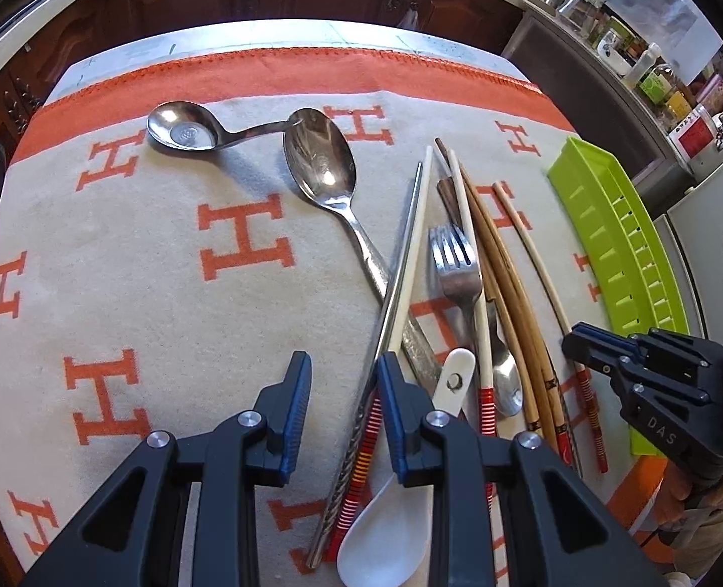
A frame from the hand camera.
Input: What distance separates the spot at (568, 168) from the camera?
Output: 0.213 metres
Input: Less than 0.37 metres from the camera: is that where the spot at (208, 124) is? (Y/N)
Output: Y
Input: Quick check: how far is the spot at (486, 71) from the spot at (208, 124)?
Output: 0.354 metres
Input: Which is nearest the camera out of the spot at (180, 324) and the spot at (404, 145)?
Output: The spot at (180, 324)
